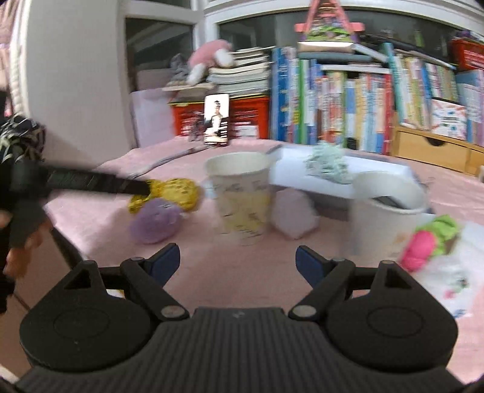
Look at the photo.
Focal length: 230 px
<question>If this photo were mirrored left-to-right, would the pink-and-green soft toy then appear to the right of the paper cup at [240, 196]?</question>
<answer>No.</answer>
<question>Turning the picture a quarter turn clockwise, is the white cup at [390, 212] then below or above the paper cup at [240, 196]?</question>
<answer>Below.</answer>
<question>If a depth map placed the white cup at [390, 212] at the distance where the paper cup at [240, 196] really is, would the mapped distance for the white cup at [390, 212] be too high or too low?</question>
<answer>Too high.</answer>
